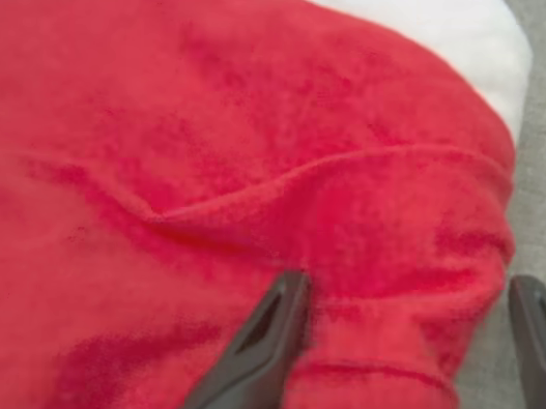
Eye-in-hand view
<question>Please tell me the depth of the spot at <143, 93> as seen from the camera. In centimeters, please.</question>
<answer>12.6 cm.</answer>
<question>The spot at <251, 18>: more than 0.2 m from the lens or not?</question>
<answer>No.</answer>
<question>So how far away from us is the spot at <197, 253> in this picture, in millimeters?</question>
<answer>111 mm.</answer>
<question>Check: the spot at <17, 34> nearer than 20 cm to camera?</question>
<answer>Yes.</answer>
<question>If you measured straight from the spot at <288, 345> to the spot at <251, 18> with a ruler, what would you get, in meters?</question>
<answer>0.075 m.</answer>
